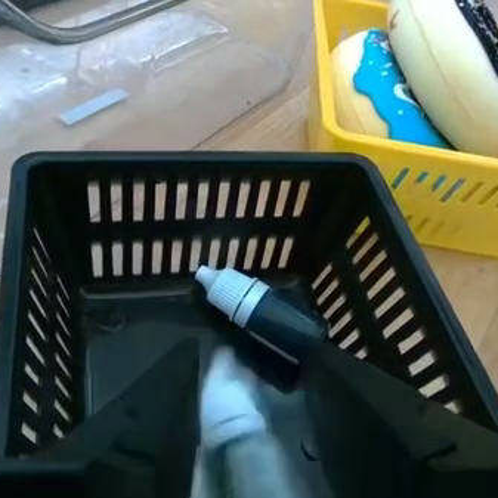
Question: I need to center on the black slatted basket at pixel (56, 266). Shift left or right? Answer in a sentence.
Answer: I'd say left.

Question: Robot, how far are your fingertips from the white cap at pixel (232, 293), in inches? Tell me briefly.
Answer: Around 2.2in, I'd say.

Question: After going 1in forward, am I still short of the black slatted basket at pixel (56, 266)?
Answer: yes

